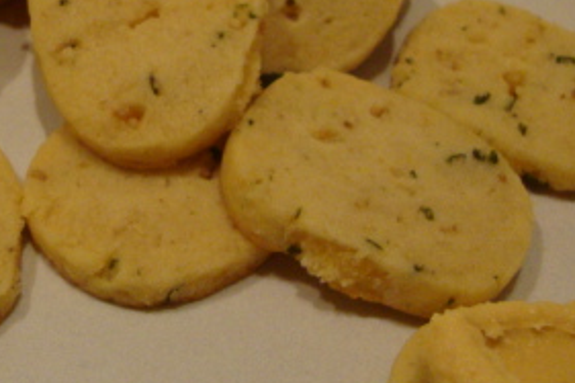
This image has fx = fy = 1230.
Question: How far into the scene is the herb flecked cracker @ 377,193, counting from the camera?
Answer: approx. 19 cm

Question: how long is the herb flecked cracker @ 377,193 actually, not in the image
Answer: approx. 5 cm

